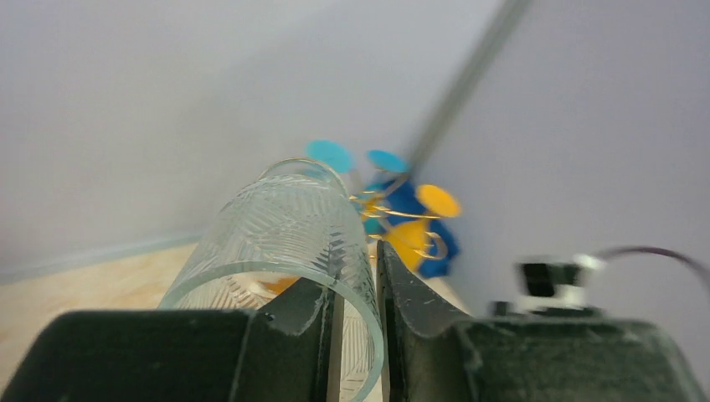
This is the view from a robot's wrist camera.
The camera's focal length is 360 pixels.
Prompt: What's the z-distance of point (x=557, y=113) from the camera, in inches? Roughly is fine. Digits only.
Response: 31

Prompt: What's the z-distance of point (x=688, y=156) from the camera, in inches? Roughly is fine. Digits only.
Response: 25

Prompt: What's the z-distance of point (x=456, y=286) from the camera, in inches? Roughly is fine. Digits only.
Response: 40

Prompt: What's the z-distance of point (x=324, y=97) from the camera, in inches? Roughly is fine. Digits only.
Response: 29

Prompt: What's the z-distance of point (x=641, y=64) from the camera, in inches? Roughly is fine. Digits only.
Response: 26

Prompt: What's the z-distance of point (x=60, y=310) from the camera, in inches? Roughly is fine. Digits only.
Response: 22

